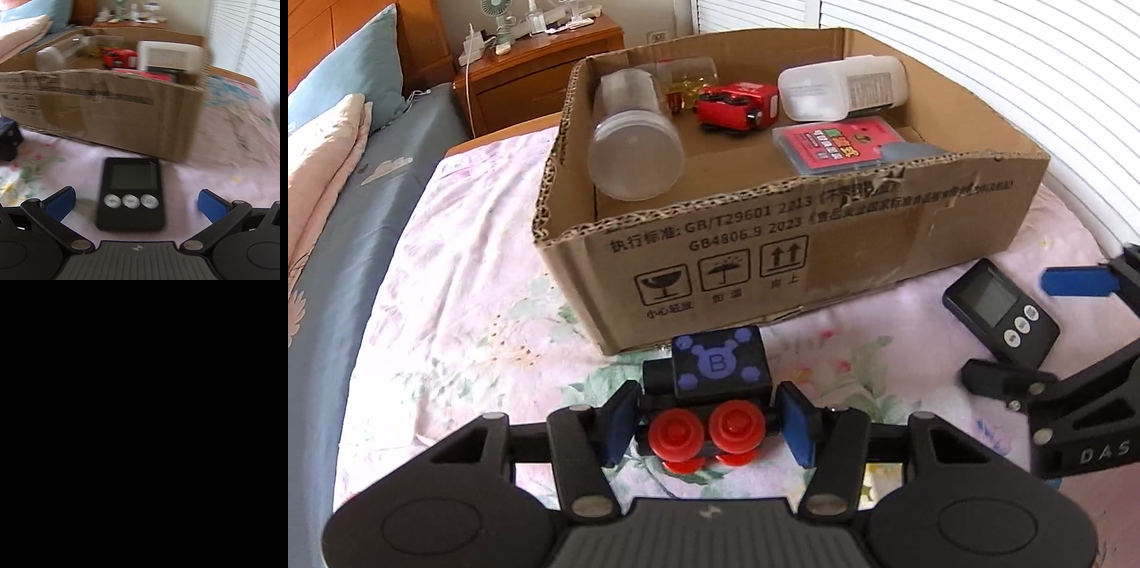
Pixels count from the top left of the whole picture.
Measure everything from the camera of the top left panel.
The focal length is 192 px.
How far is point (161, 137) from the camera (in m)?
0.15
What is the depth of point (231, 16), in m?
0.71
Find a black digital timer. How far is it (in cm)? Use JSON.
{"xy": [132, 193], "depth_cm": 14.7}
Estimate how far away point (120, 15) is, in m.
1.08
